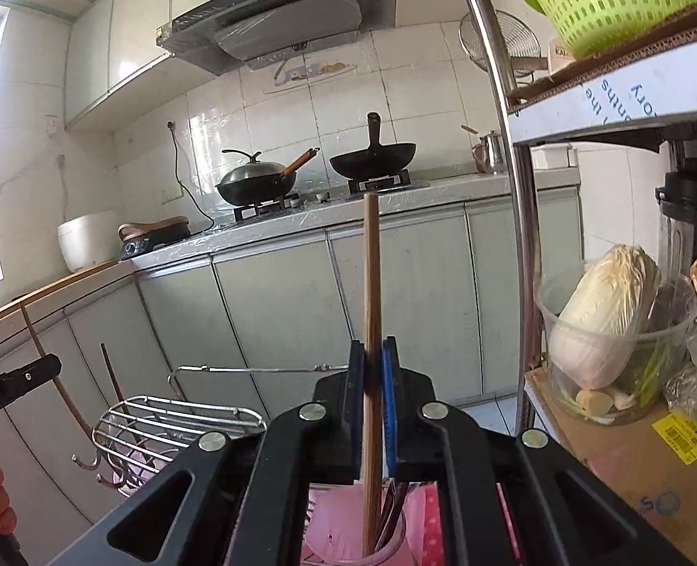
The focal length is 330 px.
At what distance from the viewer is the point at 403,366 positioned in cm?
101.6

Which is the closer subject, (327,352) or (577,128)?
(577,128)

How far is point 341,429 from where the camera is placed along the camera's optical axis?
7.9cm

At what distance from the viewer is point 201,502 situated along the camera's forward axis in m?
0.05

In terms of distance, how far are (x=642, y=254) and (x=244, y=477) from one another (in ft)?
1.57

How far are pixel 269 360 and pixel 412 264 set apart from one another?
1.904ft

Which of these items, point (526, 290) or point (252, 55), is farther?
point (252, 55)

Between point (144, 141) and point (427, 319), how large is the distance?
173.3 centimetres

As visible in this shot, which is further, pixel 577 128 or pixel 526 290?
pixel 526 290

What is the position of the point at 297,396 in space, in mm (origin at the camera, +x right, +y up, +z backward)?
(-186, -411, -1115)

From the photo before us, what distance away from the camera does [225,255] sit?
972mm

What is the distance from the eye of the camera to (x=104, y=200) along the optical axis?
55.89 inches

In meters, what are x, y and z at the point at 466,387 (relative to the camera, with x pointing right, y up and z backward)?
(0.400, -0.366, -1.024)

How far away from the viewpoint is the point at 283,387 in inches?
43.65

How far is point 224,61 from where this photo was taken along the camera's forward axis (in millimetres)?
1226

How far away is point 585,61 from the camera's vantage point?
0.503 feet

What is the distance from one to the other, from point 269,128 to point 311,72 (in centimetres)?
33.1
